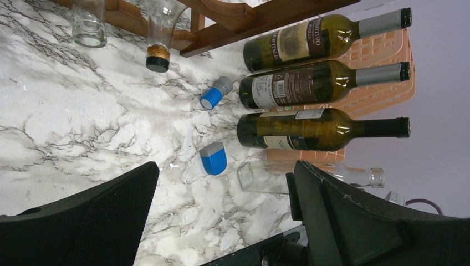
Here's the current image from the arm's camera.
### Would you say the wine bottle at pixel [318, 39] is left or right of the gripper?
Options: left | right
right

### Would you say the white label at pixel [312, 113] is left or right of the gripper?
Options: left | right
right

### Let me know the depth of the white label at pixel [312, 113].
Options: 23 inches | 16 inches
16 inches

